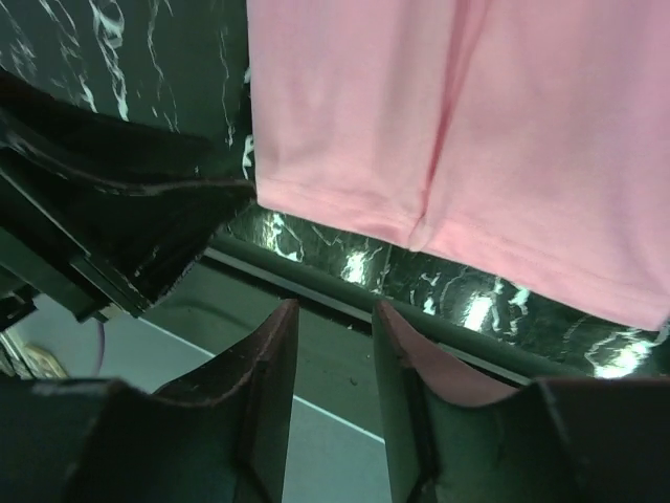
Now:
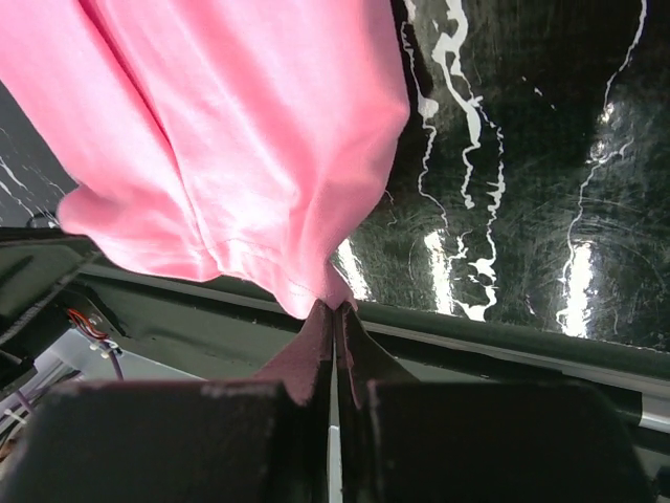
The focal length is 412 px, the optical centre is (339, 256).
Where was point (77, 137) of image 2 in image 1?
[288, 122]
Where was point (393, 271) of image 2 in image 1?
[551, 328]
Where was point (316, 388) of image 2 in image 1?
on the gripper
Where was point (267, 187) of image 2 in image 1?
[498, 238]
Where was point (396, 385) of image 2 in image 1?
on the gripper
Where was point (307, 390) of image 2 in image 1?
on the gripper
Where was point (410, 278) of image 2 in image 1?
[564, 336]
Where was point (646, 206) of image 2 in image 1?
out of view
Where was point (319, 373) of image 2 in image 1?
on the gripper
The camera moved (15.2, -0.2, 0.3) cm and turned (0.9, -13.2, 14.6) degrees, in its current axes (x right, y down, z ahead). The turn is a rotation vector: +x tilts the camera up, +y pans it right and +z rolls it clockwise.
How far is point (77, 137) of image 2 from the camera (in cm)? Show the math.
In image 1: (288, 122)
Lens distortion: small
With the camera's turn undone = (288, 122) rotated by (-0.9, 13.2, -14.6) degrees = (351, 135)
Parallax in x = 351 − 77 = 274 px
Pixels from centre = 351 − 339 = 12 px
Depth = (focal length × move right − pixels from centre × move ahead) / parallax = (412 × 15.2 − 12 × 0.3) / 274 = (6262.4 − 3.6) / 274 = 6258.8 / 274 = 22.8 cm
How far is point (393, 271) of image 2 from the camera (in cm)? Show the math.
In image 1: (551, 328)
Lens distortion: small
With the camera's turn undone = (551, 328) rotated by (-0.9, 13.2, -14.6) degrees = (705, 269)
Parallax in x = 705 − 393 = 312 px
Pixels from centre = 705 − 339 = 366 px
Depth = (focal length × move right − pixels from centre × move ahead) / parallax = (412 × 15.2 − 366 × 0.3) / 312 = (6262.4 − 109.8) / 312 = 6152.6 / 312 = 19.7 cm
